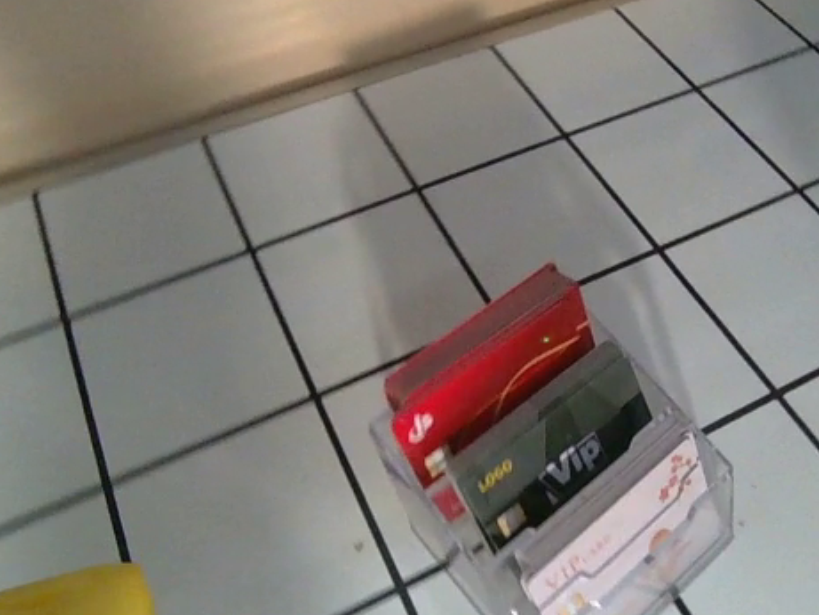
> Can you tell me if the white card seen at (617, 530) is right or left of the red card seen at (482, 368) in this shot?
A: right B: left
A
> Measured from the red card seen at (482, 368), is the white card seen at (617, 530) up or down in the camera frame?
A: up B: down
B
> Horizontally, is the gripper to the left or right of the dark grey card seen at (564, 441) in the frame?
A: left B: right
A
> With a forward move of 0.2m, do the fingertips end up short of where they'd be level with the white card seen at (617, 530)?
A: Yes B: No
B
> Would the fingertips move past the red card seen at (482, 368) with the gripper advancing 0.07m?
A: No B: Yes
A
